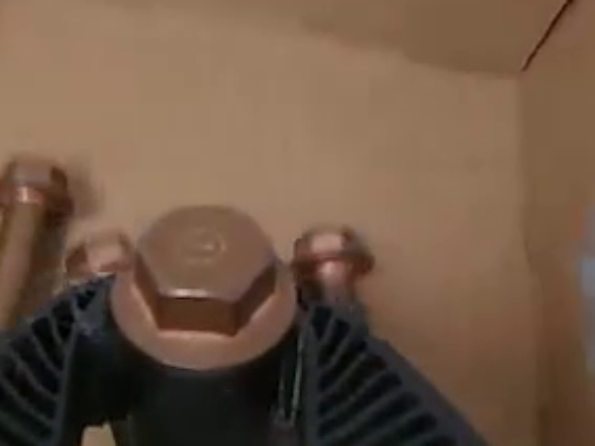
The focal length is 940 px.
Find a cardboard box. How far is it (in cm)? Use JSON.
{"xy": [302, 32], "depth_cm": 28.2}
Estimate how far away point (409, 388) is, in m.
0.103
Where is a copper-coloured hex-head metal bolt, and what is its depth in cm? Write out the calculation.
Pixel: (329, 258)
Edge pixels: (294, 249), (366, 273)
Size in pixels = √((366 - 294)² + (273 - 249)²) = 76 px
Real size ≈ 1.9 cm
Depth = focal length · real size / size in pixels = 940 · 1.9 / 76 = 23.5 cm
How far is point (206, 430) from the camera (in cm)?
11.9
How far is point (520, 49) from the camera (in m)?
0.276
